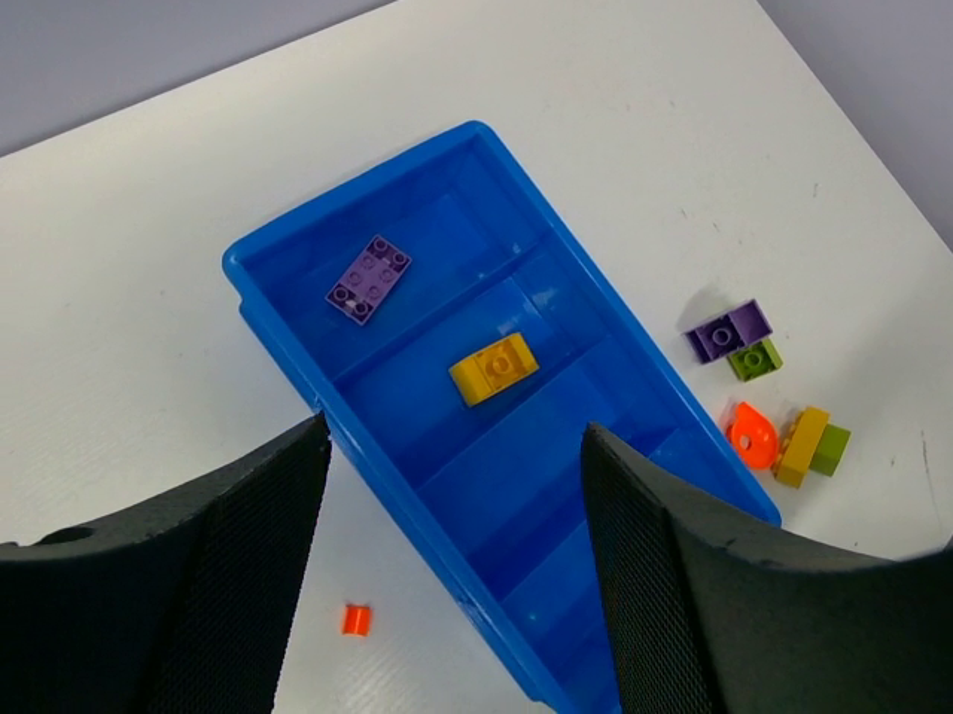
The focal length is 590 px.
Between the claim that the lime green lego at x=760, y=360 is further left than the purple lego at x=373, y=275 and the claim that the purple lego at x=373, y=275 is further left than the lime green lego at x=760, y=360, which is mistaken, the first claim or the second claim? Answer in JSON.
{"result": "the first claim"}
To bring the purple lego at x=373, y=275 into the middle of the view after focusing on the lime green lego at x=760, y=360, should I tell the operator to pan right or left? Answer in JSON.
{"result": "left"}
